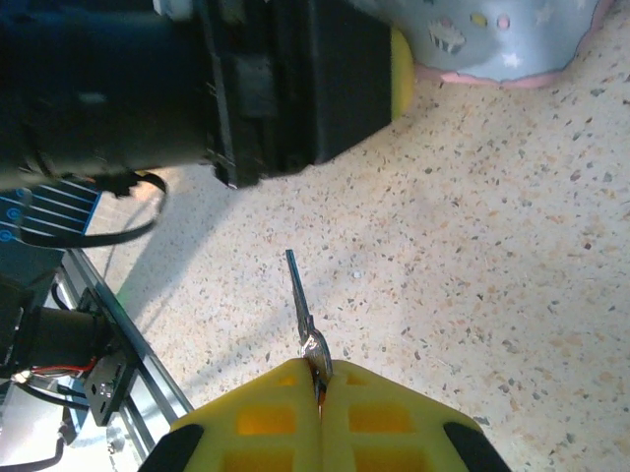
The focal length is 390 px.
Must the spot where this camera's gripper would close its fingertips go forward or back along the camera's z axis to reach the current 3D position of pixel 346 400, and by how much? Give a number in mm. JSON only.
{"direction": "back", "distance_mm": 22}

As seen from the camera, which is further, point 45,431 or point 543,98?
point 45,431

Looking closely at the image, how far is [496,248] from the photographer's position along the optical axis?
0.153 meters

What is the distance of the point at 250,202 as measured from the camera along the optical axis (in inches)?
11.41

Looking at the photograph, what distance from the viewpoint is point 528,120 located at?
16.0cm

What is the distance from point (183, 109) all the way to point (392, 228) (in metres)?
0.110

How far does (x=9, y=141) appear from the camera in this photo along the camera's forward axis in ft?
0.368

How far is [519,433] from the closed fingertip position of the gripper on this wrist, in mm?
82

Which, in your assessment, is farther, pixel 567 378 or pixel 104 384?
pixel 104 384

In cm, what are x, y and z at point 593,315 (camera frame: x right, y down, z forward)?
(9.1, 2.5, 12.5)

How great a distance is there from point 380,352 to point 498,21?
0.139 m

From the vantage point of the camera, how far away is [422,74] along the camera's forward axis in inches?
6.63

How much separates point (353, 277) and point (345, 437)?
0.140m

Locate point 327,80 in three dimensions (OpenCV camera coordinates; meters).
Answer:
(0.004, -0.058, 0.140)

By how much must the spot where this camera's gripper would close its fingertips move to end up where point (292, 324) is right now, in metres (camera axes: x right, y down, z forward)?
(-0.015, 0.014, 0.126)

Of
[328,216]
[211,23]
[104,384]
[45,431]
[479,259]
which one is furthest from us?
[45,431]

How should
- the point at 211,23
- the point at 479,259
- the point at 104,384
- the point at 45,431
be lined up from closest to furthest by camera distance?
the point at 211,23
the point at 479,259
the point at 104,384
the point at 45,431

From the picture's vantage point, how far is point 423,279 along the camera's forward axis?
6.74 inches

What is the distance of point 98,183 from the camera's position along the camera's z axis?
5.40 inches

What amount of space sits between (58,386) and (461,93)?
1.538 ft

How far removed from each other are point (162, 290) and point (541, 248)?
30.5 centimetres

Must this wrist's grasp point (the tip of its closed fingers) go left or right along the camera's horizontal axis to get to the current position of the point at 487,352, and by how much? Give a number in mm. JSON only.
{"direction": "right", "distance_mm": 63}

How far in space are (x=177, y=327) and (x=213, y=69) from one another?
23.9cm

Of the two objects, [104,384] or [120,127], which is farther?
[104,384]

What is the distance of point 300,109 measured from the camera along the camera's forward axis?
14.6 cm

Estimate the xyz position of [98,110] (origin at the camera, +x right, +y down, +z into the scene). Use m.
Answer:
(-0.068, -0.040, 0.119)

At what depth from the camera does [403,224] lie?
0.618 feet
